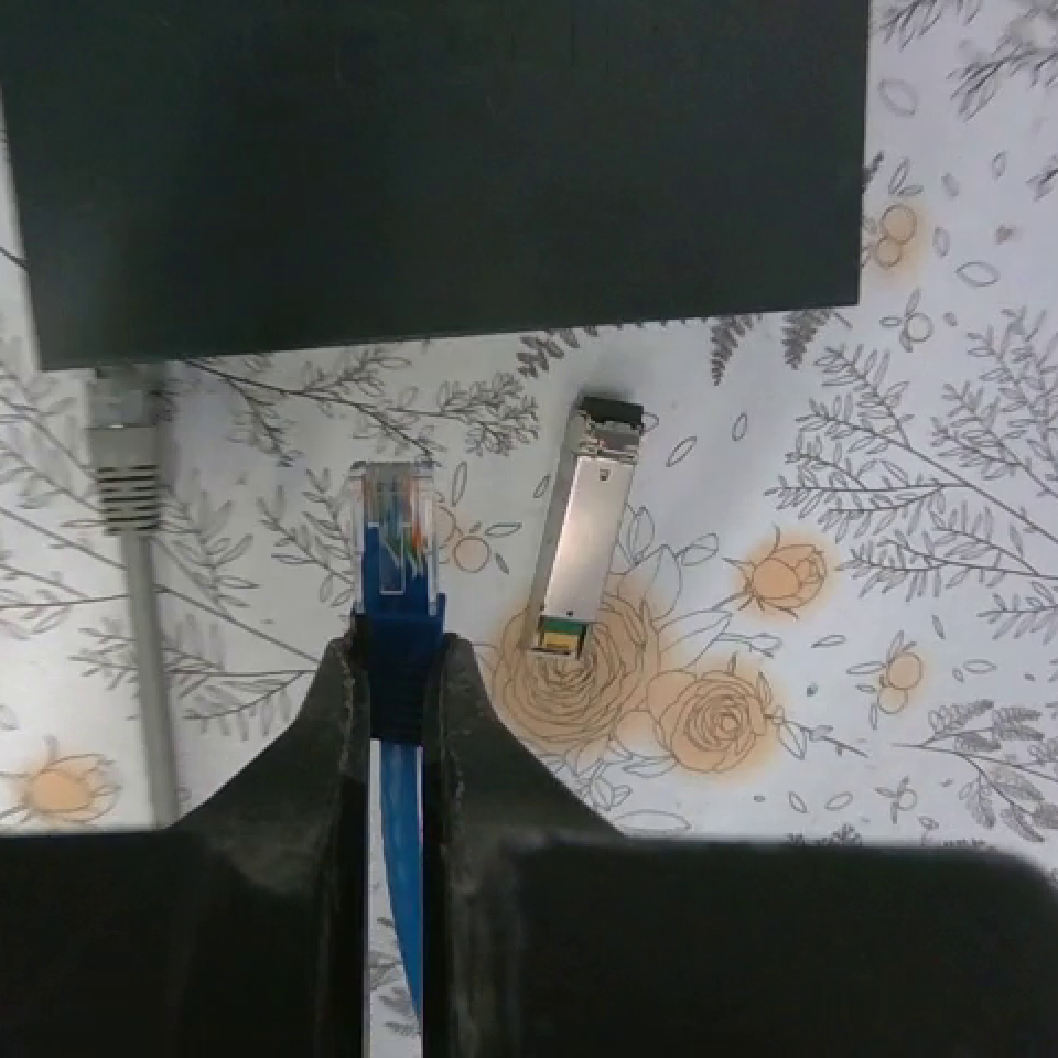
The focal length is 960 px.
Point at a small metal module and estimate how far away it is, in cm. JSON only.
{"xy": [605, 419], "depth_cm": 20.2}
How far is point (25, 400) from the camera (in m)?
0.190
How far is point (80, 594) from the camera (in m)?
0.200
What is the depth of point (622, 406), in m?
0.203
